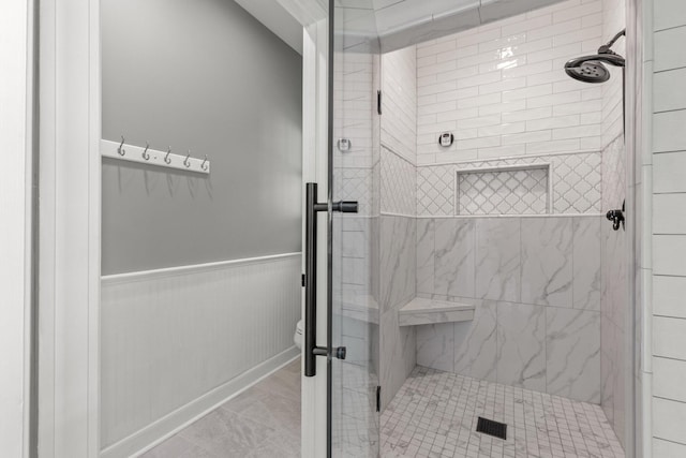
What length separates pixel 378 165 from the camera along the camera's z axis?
112cm

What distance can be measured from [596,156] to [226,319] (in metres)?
2.43

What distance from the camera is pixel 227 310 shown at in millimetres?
1856

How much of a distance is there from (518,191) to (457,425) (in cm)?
153

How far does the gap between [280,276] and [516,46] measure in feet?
7.45

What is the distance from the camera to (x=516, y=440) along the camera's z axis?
157 cm

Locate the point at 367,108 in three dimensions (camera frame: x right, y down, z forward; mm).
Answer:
(65, -325, 849)

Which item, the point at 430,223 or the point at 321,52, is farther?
the point at 430,223

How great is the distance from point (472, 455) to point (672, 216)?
50.9 inches

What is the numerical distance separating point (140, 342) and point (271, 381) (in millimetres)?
909

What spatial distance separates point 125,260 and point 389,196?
1.42 metres

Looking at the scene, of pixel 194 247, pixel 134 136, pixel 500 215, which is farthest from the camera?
pixel 500 215

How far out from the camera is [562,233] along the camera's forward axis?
199 centimetres

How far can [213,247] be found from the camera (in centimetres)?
179

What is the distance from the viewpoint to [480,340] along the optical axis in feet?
7.27

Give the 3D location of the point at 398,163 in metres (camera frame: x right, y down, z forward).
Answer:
(0.37, -0.44, 2.12)

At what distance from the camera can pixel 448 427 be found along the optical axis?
1663 mm

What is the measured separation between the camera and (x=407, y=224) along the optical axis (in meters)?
2.25

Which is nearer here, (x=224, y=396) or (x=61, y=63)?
(x=61, y=63)

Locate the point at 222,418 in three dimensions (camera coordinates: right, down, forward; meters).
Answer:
(-0.64, 1.00, 1.66)

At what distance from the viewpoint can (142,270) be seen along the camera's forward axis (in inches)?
55.2

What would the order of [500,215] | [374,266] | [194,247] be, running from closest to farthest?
1. [374,266]
2. [194,247]
3. [500,215]

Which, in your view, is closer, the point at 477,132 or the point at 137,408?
the point at 137,408
